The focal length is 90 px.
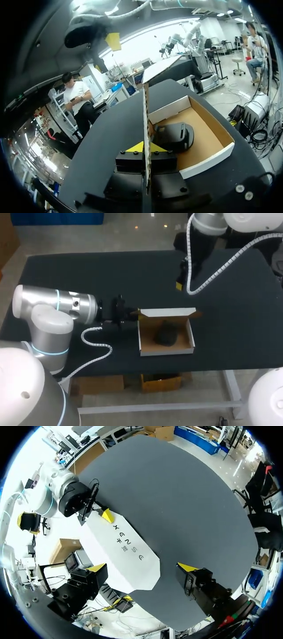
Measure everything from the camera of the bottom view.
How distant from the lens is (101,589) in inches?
34.57

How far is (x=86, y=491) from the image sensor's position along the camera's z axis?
0.205m

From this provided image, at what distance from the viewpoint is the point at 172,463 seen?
34.1 centimetres

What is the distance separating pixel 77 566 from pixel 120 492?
103.5 cm

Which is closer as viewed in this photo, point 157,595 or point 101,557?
point 101,557

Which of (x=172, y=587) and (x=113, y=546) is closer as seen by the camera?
(x=113, y=546)

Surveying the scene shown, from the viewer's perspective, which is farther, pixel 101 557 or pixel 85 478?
pixel 85 478

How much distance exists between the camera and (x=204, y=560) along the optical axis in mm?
282

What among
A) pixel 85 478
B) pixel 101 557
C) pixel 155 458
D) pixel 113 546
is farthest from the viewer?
pixel 85 478

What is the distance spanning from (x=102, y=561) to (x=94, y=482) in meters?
0.442

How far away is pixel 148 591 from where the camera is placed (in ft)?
1.004

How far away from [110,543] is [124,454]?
0.527 m

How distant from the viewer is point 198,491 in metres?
0.309

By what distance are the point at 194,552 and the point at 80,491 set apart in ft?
1.340

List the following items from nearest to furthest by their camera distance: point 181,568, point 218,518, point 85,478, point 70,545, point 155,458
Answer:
1. point 181,568
2. point 218,518
3. point 155,458
4. point 85,478
5. point 70,545

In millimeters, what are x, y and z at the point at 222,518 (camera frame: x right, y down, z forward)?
(332, -61, 279)

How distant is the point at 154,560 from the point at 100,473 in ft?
1.687

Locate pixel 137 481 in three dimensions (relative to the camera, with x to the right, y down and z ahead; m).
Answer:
(-0.023, -0.222, 0.360)

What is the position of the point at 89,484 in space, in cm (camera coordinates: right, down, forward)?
(-29.7, -26.9, 40.6)

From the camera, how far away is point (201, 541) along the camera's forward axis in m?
0.291

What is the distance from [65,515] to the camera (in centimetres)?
17.1

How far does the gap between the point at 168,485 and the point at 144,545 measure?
0.846ft

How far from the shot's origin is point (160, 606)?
0.290m
